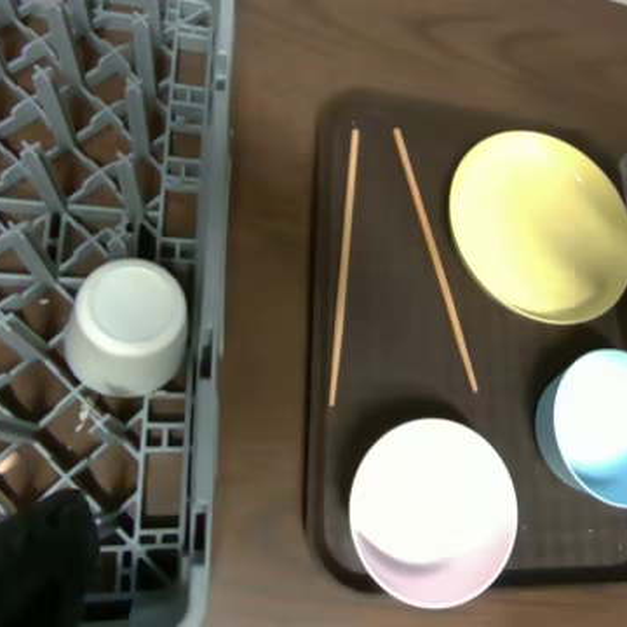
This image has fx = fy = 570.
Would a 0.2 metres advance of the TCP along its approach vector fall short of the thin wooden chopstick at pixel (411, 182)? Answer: Yes
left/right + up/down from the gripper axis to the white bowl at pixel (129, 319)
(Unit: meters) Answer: Left 0.122 metres, down 0.064 metres
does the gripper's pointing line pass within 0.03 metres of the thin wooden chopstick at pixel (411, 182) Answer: No
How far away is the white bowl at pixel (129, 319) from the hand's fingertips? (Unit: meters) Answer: 0.243 metres
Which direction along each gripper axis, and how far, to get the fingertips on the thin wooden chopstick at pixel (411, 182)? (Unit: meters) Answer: Right 0.048 metres, down 0.041 metres, forward 0.425 metres
